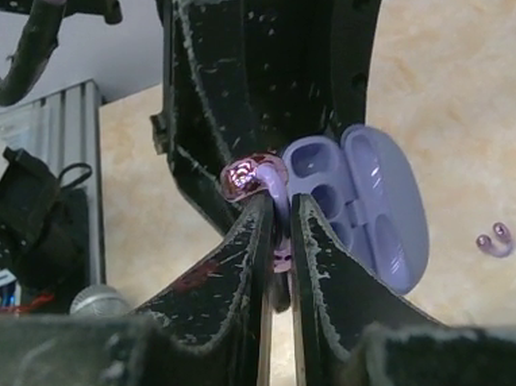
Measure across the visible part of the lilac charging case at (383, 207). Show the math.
Actual size ≈ 5.8 cm
Opposite edges: (308, 137), (428, 250)
Size in pixels = sqrt((428 - 308)^2 + (250 - 137)^2) = 165 px
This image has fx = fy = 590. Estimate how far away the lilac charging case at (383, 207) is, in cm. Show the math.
Distance from the camera = focal length * actual size / size in pixels = 590 * 5.8 / 165 = 20.7 cm
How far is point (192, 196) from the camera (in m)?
0.250
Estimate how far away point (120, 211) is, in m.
0.643
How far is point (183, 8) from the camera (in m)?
0.191
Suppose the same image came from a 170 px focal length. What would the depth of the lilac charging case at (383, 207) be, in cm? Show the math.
Distance from the camera = focal length * actual size / size in pixels = 170 * 5.8 / 165 = 6.0 cm
